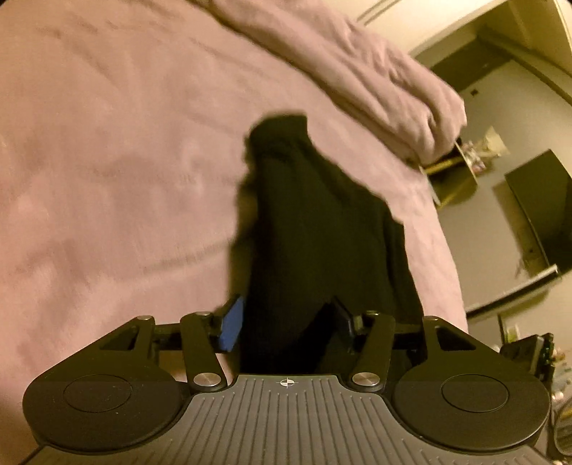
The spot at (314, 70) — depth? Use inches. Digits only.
19.6
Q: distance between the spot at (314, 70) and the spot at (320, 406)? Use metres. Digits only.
0.589
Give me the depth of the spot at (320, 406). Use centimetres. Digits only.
5.2
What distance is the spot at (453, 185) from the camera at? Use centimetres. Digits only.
202.9
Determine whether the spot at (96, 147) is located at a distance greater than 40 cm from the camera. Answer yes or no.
No.
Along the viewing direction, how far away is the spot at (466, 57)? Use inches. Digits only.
94.7
